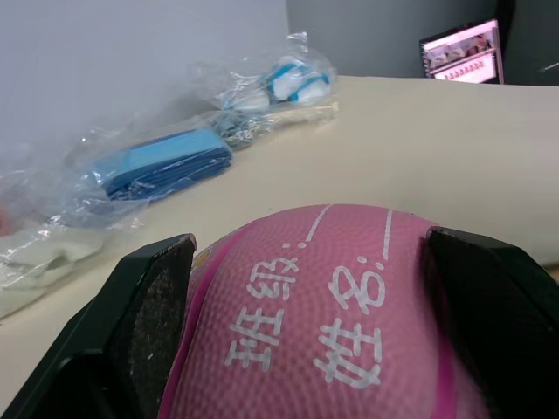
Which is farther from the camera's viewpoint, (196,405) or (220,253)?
(220,253)

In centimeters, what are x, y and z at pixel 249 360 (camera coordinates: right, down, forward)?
(-0.6, 3.1, 7.0)

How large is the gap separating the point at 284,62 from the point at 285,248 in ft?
1.984

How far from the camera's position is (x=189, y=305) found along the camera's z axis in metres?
0.089

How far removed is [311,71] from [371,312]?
2.028 feet

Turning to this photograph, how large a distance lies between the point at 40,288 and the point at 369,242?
1.091 ft

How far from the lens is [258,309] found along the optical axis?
0.076 m

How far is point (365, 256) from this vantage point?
0.086m

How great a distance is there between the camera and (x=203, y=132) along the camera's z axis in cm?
52.6

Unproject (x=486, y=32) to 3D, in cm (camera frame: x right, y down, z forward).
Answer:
(58.2, -49.3, 93.8)

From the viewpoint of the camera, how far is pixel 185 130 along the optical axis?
541 millimetres

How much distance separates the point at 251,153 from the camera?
513mm

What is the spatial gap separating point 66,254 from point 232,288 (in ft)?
1.008

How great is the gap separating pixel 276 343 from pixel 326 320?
0.037ft

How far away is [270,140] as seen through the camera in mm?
540

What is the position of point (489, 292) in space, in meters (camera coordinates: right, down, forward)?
(0.044, 0.017, 0.069)

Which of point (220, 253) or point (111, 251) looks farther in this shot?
point (111, 251)

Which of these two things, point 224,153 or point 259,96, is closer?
point 224,153

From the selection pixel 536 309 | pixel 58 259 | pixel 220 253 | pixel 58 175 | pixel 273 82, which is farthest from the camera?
pixel 273 82

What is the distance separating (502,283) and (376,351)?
28 mm

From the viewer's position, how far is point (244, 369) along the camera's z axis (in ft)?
0.226

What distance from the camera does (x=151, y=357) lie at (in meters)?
0.067

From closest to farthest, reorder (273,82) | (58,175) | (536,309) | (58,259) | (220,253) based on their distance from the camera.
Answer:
1. (536,309)
2. (220,253)
3. (58,259)
4. (58,175)
5. (273,82)
